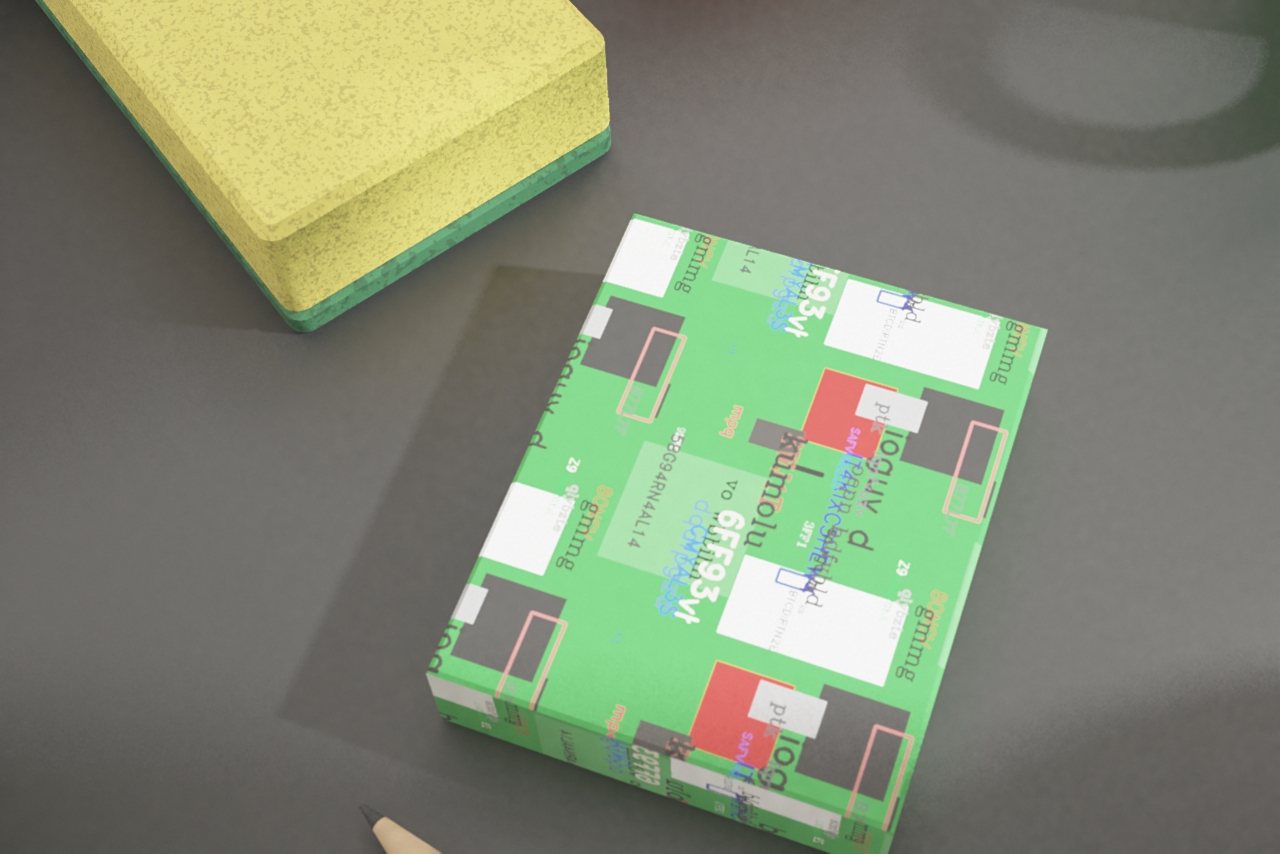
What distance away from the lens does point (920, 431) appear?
29.7cm

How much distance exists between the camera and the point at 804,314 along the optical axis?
0.31 metres

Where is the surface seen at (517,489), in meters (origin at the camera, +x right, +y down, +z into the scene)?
(-0.020, 0.010, 0.294)

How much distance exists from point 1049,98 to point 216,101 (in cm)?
16.0

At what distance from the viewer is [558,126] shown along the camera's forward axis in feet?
1.10

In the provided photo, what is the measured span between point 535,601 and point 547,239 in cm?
8.7

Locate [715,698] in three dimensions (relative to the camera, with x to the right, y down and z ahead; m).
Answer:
(0.011, 0.041, 0.275)

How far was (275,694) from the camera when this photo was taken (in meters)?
0.30

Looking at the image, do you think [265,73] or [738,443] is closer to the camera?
[738,443]

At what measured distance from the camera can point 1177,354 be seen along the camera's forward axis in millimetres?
328

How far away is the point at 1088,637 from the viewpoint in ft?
0.99

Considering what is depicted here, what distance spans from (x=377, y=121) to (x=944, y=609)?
0.13 meters

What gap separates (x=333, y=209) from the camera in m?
0.31

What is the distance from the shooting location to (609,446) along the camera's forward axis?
0.30 m

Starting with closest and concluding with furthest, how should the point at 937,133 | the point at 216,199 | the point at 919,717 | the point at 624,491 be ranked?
the point at 919,717
the point at 624,491
the point at 216,199
the point at 937,133

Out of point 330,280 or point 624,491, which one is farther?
point 330,280

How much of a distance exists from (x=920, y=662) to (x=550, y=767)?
62mm
